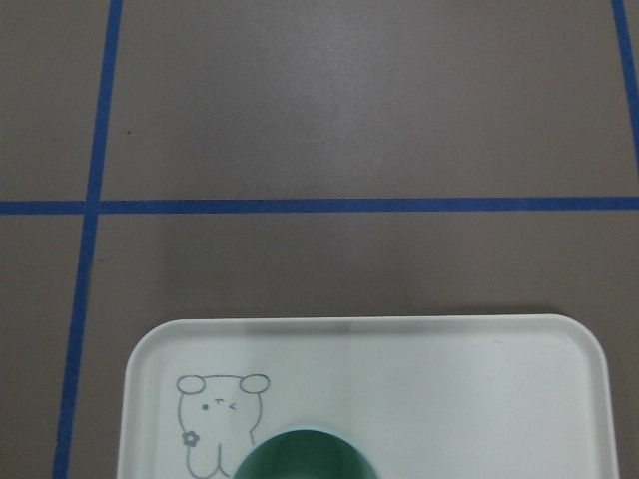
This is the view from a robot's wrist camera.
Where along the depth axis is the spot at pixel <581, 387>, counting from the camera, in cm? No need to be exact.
~30 centimetres

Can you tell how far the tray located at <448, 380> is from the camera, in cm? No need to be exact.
~30 centimetres

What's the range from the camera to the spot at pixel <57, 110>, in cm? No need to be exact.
~34 centimetres

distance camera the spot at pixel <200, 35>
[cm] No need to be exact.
~36 centimetres

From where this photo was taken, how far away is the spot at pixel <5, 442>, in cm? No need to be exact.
~29 centimetres

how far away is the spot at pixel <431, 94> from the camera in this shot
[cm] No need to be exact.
~35 centimetres

